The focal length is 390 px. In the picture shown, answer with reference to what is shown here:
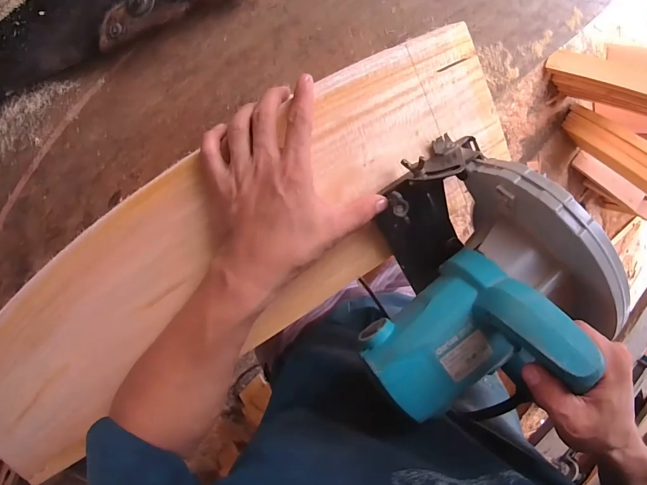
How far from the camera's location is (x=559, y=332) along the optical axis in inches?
8.41

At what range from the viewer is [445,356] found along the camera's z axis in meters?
0.269

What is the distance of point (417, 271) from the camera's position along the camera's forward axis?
1.292 feet

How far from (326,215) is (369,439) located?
0.626ft

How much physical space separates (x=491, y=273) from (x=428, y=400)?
10.9 centimetres

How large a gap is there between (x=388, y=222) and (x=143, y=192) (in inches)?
8.89

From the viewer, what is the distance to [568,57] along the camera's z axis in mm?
1339

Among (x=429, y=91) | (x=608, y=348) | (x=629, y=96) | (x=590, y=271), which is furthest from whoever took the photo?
(x=629, y=96)

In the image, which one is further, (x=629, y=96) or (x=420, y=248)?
(x=629, y=96)

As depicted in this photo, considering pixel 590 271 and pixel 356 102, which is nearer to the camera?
pixel 590 271

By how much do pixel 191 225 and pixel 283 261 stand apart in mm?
88

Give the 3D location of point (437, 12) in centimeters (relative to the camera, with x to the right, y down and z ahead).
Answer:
(11.2, -25.0, 35.6)

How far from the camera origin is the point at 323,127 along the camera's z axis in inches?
12.63

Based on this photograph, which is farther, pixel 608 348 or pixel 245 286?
pixel 245 286

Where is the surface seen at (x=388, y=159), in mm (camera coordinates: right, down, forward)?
(58, -76, 347)

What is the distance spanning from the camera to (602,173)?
55.52 inches

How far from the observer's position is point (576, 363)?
0.653 feet

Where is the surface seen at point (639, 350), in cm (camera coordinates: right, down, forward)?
(100.7, 39.7, 94.2)

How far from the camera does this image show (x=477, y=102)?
1.157ft

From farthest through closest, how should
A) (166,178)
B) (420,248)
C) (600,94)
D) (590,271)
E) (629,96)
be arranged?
(600,94)
(629,96)
(420,248)
(166,178)
(590,271)

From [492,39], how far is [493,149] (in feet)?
0.466

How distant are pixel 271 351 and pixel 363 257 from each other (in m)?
0.274

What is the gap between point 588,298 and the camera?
0.255 m
